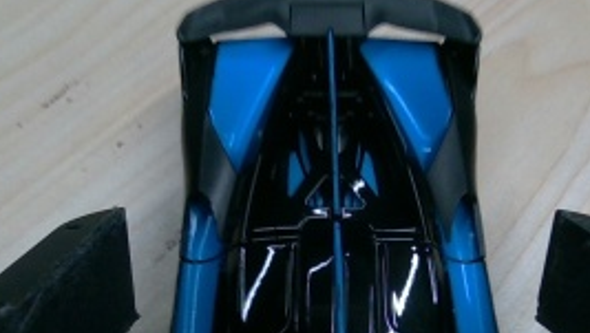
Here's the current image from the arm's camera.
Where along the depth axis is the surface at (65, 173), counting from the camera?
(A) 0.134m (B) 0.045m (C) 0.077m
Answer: A
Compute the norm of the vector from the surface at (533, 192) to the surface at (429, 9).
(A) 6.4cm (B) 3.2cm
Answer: A
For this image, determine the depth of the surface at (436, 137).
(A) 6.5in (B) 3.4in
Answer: B
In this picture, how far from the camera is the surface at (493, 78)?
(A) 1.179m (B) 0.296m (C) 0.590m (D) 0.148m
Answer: D
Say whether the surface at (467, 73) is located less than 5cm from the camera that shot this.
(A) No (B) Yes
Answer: A
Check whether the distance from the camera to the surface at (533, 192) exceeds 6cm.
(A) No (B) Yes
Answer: B
